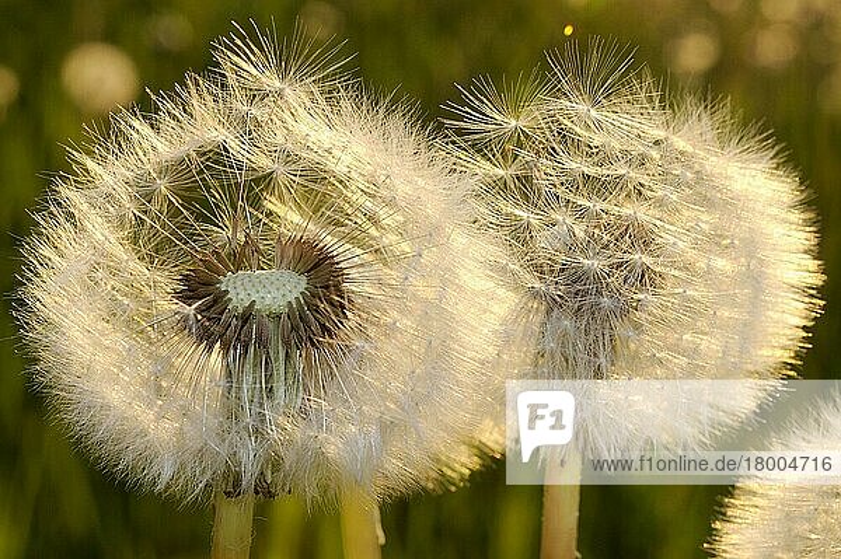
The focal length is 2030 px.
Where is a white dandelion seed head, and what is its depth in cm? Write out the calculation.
Position in the image: (267, 290)
Opposite edges: (44, 215), (485, 366)
Size in pixels = √((485 - 44)² + (366 - 215)²) = 466 px
Physical size ≈ 4.7 cm
Depth = focal length · physical size / size in pixels = 2030 · 4.7 / 466 = 20.5 cm
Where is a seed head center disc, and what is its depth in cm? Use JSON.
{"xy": [264, 289], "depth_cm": 19.4}
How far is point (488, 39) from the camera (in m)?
0.236
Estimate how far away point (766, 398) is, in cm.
23.0
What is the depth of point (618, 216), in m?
0.219
